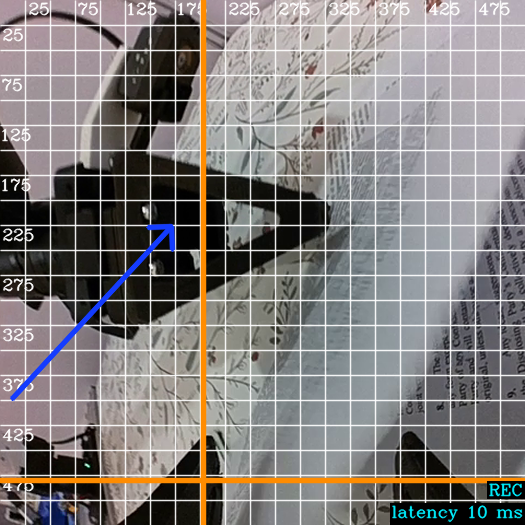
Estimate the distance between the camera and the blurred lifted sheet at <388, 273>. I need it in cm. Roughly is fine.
15 cm
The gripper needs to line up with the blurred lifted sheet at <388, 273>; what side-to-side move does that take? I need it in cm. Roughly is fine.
3 cm right
